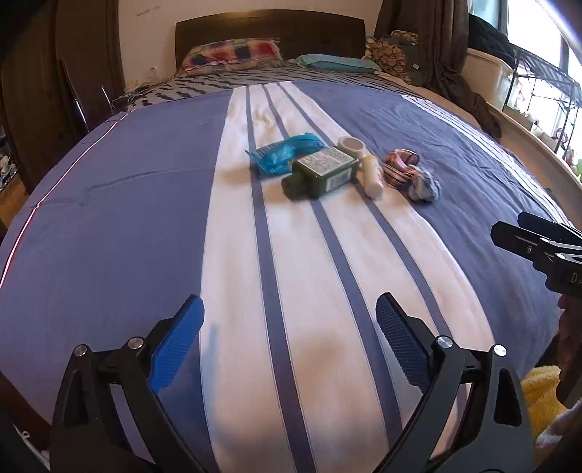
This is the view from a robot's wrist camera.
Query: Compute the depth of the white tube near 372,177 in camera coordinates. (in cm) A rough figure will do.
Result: 21 centimetres.
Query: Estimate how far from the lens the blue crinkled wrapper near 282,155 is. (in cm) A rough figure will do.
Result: 22 centimetres.
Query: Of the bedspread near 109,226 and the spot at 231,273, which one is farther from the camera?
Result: The bedspread near 109,226.
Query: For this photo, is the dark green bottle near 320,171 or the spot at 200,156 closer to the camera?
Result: The dark green bottle near 320,171.
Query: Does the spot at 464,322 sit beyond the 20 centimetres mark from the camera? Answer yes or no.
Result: No.
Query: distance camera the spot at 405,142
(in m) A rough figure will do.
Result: 0.31 metres.
